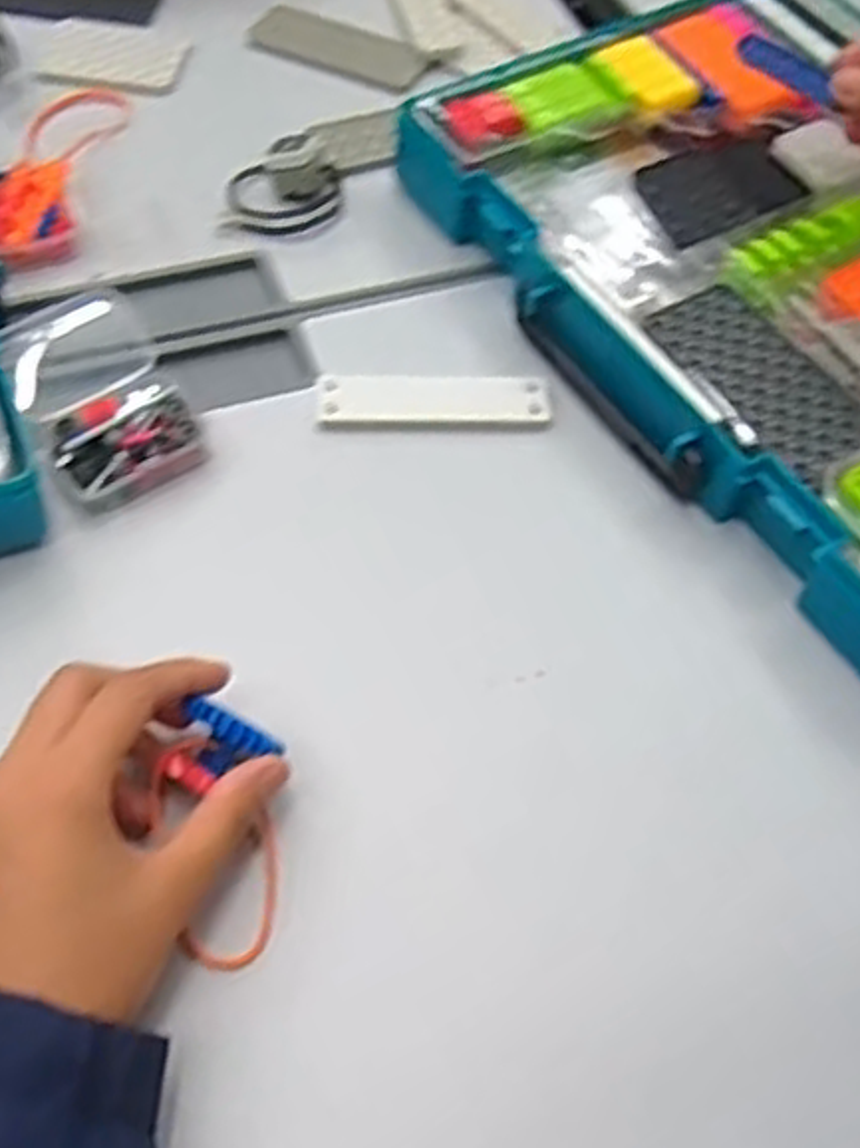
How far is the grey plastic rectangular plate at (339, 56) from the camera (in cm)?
65.5
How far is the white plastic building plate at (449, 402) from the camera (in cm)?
51.1
